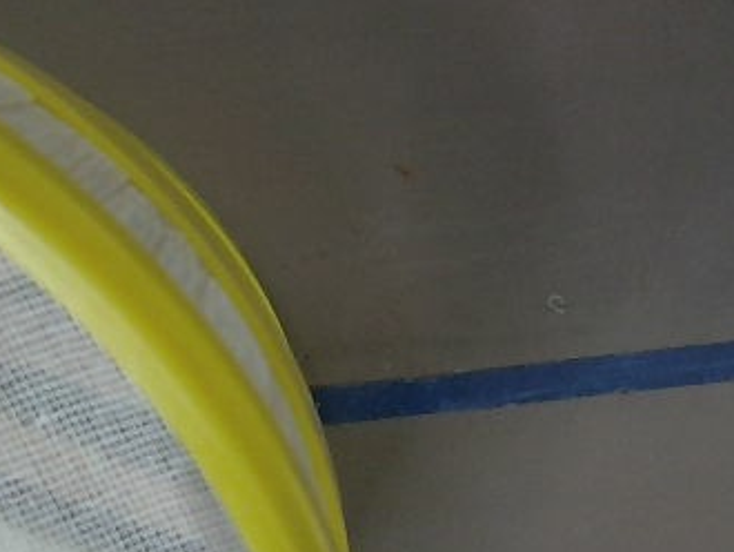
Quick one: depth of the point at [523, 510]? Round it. About 10 inches
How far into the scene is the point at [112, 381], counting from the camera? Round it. About 6 inches
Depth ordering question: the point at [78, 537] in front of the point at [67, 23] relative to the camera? Yes
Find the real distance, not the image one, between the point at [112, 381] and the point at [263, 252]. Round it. About 4 inches
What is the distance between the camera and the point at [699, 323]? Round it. About 10 inches
